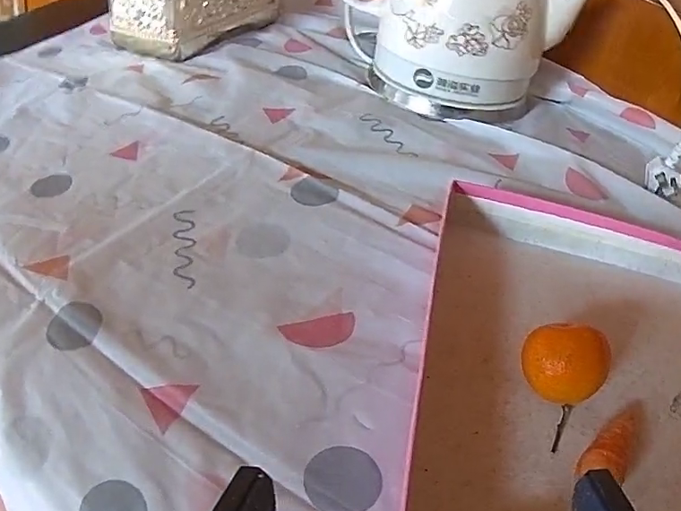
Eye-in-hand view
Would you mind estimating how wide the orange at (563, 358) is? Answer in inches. About 1.6 in.
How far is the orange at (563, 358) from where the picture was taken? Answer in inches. 9.1 in, roughly.
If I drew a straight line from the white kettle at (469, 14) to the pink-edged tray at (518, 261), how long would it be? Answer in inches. Roughly 8.6 in.
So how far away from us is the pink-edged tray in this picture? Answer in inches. Around 12.7 in.
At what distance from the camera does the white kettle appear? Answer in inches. Approximately 15.1 in.
